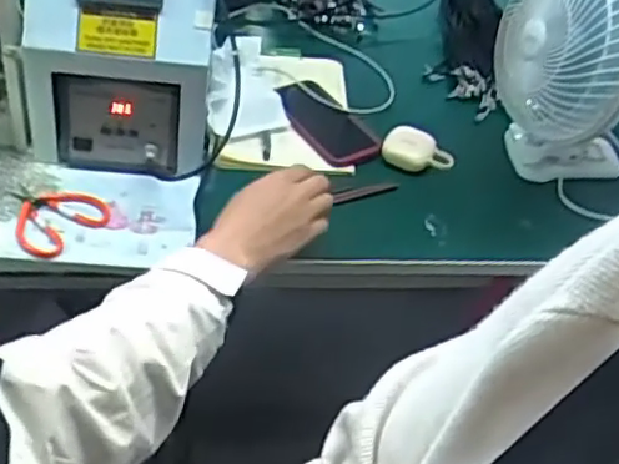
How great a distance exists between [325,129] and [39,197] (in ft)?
1.168

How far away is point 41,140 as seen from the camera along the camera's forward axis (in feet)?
2.939

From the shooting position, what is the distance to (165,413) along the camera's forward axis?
23.96 inches

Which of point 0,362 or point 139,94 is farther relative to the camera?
point 139,94

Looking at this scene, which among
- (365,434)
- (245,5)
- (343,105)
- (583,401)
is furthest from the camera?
(245,5)

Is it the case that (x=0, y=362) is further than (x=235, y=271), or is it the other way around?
(x=235, y=271)

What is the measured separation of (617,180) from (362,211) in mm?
343

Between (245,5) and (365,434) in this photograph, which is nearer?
(365,434)

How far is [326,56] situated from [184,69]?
0.344 meters

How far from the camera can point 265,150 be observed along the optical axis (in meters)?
0.997

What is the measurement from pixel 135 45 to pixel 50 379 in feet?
1.345

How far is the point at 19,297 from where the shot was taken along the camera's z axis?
861 millimetres

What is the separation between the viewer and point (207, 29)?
81.0 centimetres

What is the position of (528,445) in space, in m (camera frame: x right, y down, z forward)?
(0.069, 0.067, 0.254)

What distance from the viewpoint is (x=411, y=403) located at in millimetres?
354

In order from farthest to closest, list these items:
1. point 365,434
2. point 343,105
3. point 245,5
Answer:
point 245,5 → point 343,105 → point 365,434

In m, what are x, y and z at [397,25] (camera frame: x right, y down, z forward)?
(0.129, -0.302, 1.174)

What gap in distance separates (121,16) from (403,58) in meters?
0.491

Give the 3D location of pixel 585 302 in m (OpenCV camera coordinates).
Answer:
(0.084, 0.022, 0.247)

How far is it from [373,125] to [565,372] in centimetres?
79.7

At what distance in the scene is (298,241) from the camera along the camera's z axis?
789 mm

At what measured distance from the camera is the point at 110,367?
56.5 centimetres

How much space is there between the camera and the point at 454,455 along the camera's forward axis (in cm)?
27.3
